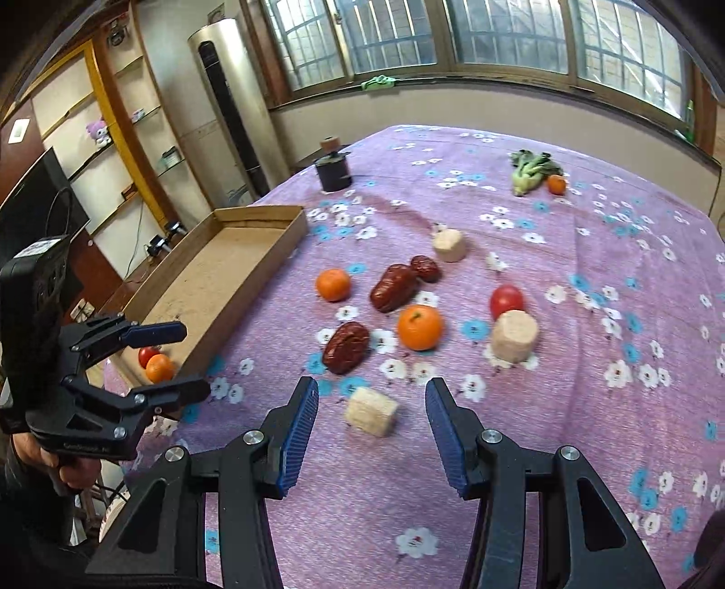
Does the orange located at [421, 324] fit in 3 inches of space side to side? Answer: yes
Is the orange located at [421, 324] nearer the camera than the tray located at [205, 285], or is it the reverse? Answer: orange
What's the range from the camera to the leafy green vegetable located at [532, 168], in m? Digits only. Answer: 0.338
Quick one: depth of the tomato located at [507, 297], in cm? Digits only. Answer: 20.3
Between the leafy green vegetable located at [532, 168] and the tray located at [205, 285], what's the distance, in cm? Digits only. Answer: 51.4
